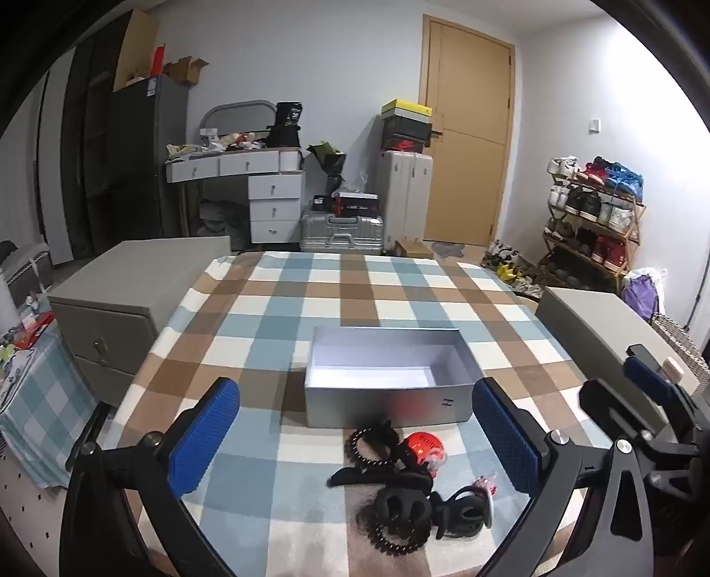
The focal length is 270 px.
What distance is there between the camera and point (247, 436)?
241 mm

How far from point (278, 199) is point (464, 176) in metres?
1.56

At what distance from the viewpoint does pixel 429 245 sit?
223.1 centimetres

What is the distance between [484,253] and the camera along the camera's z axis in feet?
7.37

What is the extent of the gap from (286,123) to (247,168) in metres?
0.38

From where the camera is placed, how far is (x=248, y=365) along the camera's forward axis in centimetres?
33.0

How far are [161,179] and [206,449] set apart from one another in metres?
2.05

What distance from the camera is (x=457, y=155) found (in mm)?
1950

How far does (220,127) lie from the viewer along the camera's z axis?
157.2 cm

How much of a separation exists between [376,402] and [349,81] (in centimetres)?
222.3

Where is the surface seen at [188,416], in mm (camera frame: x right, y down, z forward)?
(-55, 37, 72)

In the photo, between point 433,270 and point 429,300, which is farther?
point 433,270

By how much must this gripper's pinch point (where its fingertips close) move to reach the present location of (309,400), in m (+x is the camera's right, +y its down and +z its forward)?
(-0.042, 0.055, 0.110)

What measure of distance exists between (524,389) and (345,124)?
209.6cm

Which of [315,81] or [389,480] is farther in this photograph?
[315,81]

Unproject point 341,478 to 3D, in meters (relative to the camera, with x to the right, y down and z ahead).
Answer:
(-0.013, 0.153, 0.204)

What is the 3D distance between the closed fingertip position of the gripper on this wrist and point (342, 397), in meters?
0.12

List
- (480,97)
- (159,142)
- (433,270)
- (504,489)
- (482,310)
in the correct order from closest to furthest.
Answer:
1. (504,489)
2. (482,310)
3. (433,270)
4. (159,142)
5. (480,97)

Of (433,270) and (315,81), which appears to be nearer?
(433,270)

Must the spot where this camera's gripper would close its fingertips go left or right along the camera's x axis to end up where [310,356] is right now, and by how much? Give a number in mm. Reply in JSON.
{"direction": "left", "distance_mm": 45}

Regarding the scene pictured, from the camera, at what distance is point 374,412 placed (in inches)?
9.93

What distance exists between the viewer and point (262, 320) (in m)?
0.42

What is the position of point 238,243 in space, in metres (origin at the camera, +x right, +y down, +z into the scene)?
(-0.829, -0.427, 1.786)

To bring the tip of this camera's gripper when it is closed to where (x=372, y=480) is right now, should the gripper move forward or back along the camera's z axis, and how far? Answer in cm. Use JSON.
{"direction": "forward", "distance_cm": 7.8}

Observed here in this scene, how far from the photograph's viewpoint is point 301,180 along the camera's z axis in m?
1.56

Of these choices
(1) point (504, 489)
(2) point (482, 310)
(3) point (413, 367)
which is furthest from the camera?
(2) point (482, 310)

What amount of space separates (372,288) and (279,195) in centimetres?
133.6
